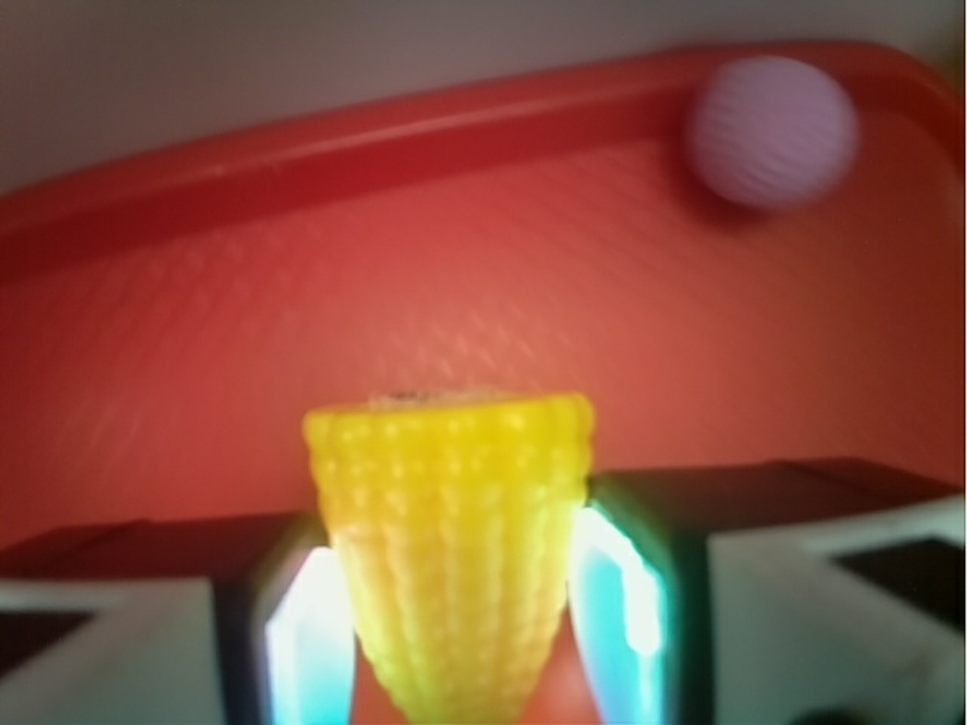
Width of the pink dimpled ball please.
I'd say 4.4 centimeters.
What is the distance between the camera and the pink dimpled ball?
It's roughly 12.1 centimeters from the lens.
